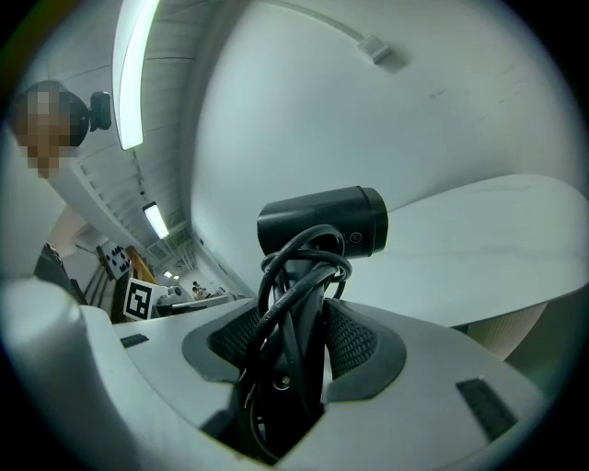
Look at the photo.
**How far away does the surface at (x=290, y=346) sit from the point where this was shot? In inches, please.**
3.0 inches

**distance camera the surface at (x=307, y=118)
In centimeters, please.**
52.8 centimeters

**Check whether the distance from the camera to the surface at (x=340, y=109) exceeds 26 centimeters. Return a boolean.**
true

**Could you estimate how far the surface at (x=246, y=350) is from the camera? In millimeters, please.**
78 millimeters

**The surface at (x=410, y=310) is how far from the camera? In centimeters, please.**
20.5 centimeters

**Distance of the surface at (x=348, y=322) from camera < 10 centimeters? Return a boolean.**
true

